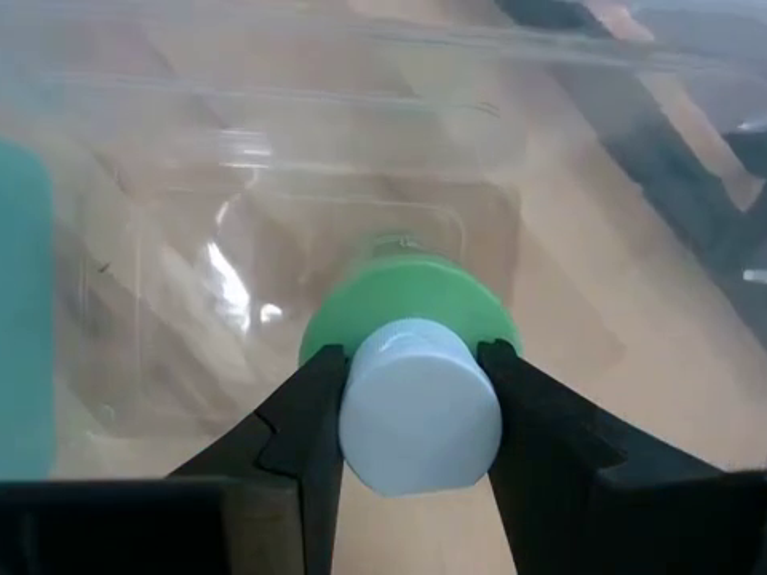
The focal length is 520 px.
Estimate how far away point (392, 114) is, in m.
0.239
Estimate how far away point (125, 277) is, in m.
0.247
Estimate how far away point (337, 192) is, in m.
0.243
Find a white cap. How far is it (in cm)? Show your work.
Location: (421, 408)
Edges: (404, 321), (430, 491)
Size in the image = √((430 - 404)² + (491 - 321)²) = 172 px
Actual size ≈ 3.1 cm
Depth = focal length · actual size / size in the image = 520 · 3.1 / 172 = 9.4 cm
